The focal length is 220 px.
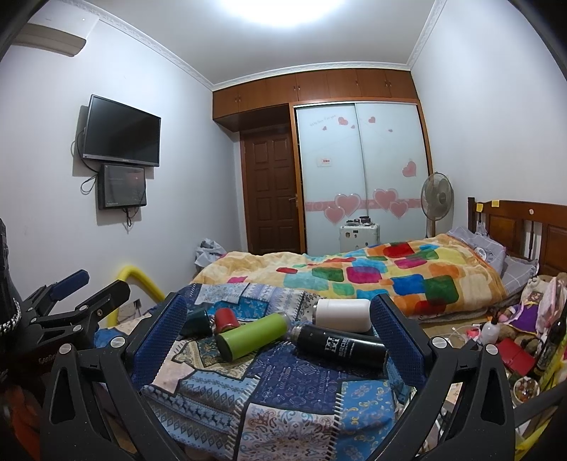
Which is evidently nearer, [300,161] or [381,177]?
[381,177]

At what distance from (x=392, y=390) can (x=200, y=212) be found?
229.4 centimetres

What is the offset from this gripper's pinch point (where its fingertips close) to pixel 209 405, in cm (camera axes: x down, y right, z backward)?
(25.4, -11.6, -14.9)

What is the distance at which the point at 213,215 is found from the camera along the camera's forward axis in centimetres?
253.0

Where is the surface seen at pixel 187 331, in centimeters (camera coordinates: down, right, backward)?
(24.4, -22.9, -48.9)

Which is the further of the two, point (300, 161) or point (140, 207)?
point (300, 161)

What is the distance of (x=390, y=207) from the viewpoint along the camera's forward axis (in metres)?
2.128

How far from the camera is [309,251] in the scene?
2.451 meters

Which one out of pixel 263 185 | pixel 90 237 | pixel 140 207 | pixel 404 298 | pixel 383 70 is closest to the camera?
pixel 404 298

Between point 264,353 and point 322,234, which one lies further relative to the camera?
point 322,234

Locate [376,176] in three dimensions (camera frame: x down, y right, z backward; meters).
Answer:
(-0.634, 1.064, -2.126)

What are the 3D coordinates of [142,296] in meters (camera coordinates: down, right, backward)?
(0.465, -1.025, -1.396)

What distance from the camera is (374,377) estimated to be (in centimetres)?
30.8

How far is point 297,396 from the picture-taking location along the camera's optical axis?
0.291 m

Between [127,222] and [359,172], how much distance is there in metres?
2.214

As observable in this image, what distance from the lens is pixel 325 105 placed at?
2.140m

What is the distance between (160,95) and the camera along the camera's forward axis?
148.9 centimetres

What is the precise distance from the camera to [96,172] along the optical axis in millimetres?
1008

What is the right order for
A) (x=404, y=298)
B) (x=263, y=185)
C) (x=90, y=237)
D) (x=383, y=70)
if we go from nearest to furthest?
(x=404, y=298) < (x=90, y=237) < (x=383, y=70) < (x=263, y=185)

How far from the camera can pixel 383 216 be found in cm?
216.5

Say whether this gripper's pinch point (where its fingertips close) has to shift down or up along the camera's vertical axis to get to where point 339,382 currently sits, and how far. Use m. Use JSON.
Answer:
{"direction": "down", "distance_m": 0.227}

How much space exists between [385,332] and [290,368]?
0.356 metres

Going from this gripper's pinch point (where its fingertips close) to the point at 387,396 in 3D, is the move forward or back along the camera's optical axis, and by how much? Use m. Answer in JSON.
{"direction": "forward", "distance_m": 0.123}

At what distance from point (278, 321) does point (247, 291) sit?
0.366 m

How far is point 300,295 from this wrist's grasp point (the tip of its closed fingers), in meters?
0.692

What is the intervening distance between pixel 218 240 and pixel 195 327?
7.196 ft

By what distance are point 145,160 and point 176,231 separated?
725 mm
